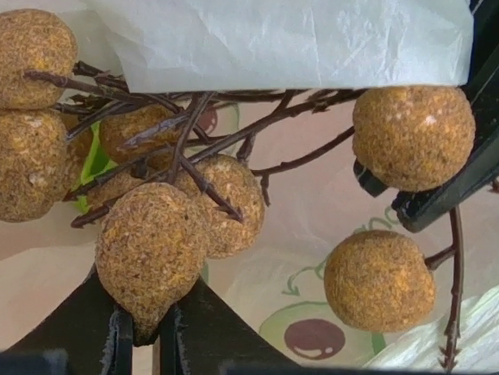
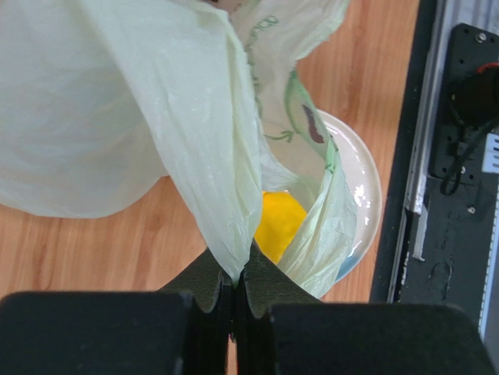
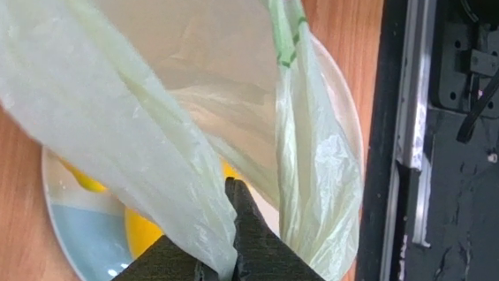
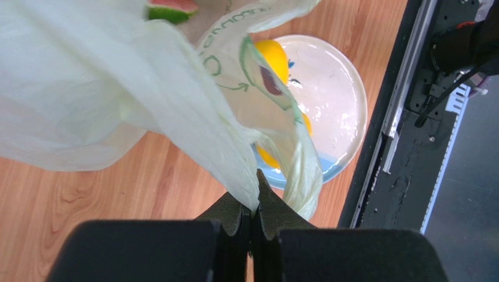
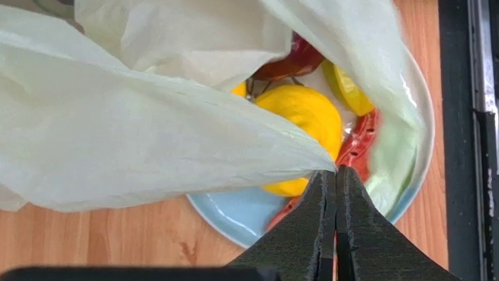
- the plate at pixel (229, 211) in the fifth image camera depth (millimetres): 375
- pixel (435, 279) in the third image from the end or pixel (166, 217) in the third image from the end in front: pixel (166, 217) in the third image from the end
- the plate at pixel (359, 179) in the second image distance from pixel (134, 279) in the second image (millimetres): 275
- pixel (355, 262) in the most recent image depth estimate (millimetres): 81
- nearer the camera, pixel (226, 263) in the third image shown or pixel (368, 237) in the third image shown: pixel (226, 263) in the third image shown
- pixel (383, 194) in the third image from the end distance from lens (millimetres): 435
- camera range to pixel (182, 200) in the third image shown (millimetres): 97
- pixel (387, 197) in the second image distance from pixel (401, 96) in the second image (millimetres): 128
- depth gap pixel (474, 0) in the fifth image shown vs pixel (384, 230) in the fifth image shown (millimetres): 319
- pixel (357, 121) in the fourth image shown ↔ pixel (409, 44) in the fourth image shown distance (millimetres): 152
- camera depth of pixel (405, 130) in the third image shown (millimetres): 436
